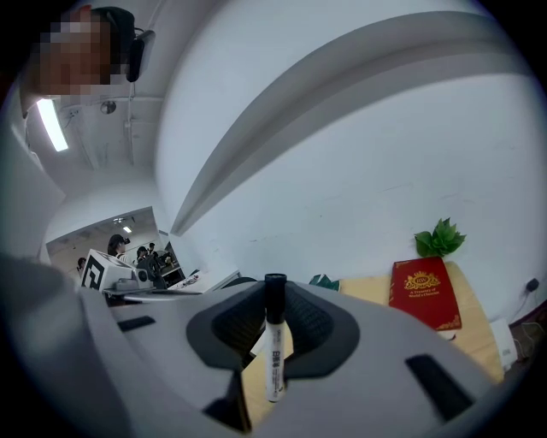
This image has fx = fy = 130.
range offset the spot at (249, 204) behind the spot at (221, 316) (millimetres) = 678
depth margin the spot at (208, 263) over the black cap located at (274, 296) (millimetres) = 1371
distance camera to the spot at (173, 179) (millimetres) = 1068
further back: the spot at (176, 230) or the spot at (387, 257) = spot at (176, 230)
